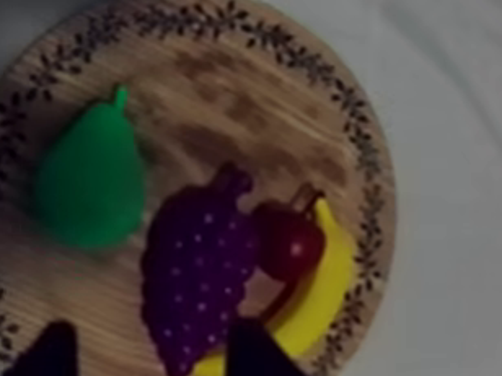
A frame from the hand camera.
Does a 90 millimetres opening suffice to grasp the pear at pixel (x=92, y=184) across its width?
Yes

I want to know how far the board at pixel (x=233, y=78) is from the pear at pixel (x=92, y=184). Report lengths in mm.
127

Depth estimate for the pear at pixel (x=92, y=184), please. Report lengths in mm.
336

